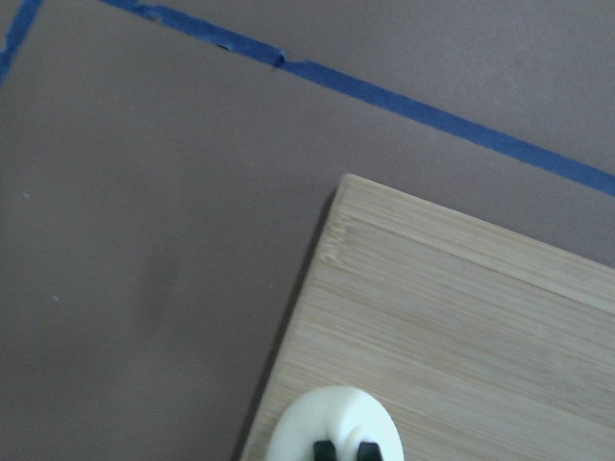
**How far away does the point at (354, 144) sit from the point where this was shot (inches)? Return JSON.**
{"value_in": 8.5}

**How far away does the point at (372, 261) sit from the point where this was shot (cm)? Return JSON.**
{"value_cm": 19.3}

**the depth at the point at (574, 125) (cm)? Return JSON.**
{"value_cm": 22.1}

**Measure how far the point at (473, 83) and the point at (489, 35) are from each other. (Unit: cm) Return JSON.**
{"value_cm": 2.8}

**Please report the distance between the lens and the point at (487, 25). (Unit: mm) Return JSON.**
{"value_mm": 227}

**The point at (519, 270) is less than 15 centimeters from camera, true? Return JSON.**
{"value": false}

